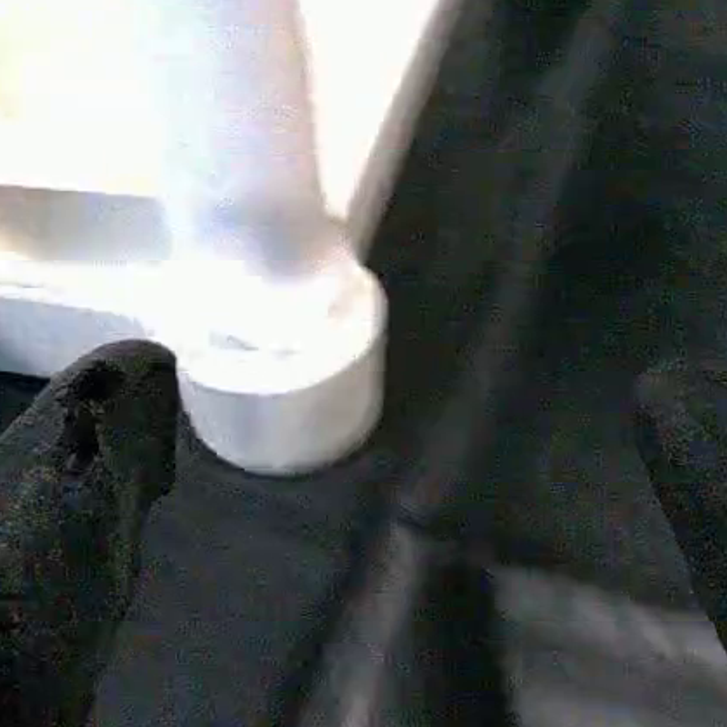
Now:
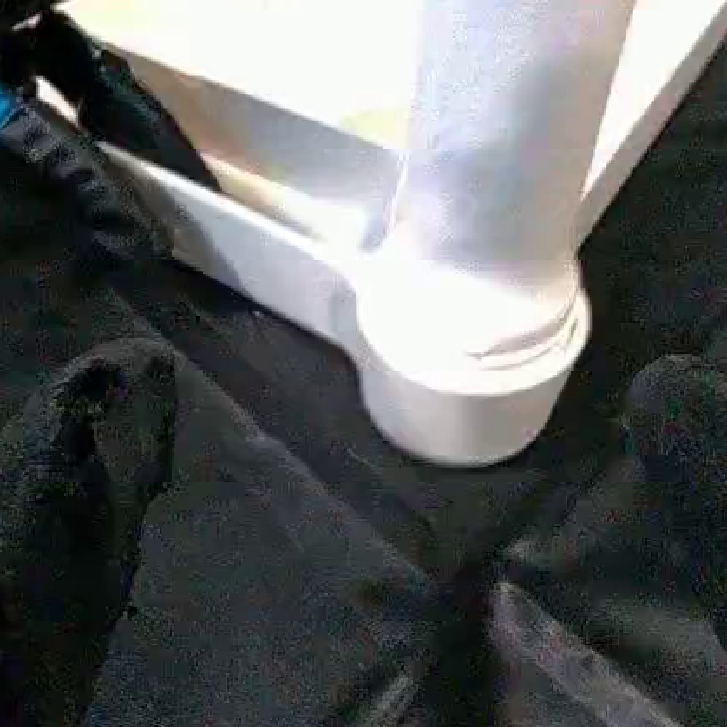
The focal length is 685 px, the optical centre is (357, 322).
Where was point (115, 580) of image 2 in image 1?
on the gripper
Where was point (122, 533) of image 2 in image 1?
on the gripper
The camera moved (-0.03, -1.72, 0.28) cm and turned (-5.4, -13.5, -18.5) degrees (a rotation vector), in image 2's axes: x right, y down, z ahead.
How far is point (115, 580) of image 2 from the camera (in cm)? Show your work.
Same point in image 1: it moves with the camera, so can't triangulate
Depth ≈ 7.2 cm
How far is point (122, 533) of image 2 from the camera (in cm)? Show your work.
Same point in image 1: it moves with the camera, so can't triangulate
Depth ≈ 7.5 cm
